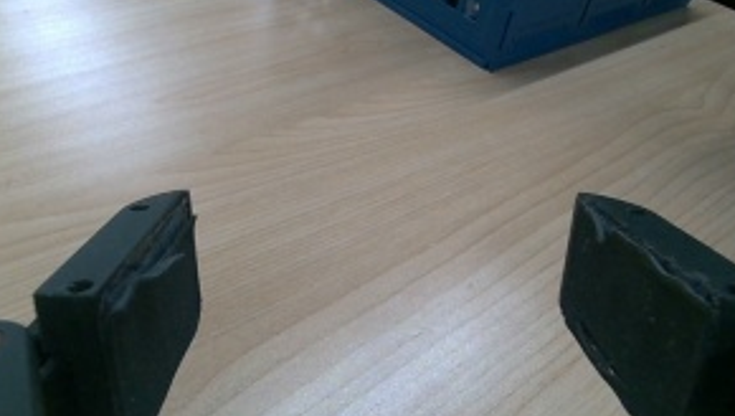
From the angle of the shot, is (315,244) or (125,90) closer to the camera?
(315,244)

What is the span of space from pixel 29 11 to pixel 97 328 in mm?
361

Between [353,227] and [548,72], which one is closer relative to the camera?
[353,227]

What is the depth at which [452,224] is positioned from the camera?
0.831ft

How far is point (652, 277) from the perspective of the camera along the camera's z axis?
82mm

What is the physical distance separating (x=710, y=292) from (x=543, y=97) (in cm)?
28.9

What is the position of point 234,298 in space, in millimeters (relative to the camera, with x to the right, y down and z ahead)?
(-51, 35, 209)

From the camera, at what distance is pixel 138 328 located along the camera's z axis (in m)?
0.08

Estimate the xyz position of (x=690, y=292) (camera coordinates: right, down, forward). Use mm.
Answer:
(44, 12, 75)

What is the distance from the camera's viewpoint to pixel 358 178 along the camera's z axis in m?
0.27

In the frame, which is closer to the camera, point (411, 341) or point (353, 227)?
point (411, 341)

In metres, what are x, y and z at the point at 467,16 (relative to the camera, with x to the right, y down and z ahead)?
(0.063, -0.121, 0.358)

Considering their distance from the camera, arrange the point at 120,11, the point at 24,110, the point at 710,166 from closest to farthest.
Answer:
the point at 24,110
the point at 710,166
the point at 120,11

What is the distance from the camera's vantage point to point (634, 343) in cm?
8.7

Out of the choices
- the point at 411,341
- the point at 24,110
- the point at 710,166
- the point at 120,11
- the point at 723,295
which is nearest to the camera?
the point at 723,295

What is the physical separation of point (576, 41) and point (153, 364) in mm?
393

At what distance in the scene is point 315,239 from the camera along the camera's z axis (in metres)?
0.24

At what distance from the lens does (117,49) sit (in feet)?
1.07

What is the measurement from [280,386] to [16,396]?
0.13 metres

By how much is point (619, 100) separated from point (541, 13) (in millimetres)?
73

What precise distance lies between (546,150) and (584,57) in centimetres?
12.4

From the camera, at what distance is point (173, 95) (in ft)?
0.98

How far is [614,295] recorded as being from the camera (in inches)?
3.60
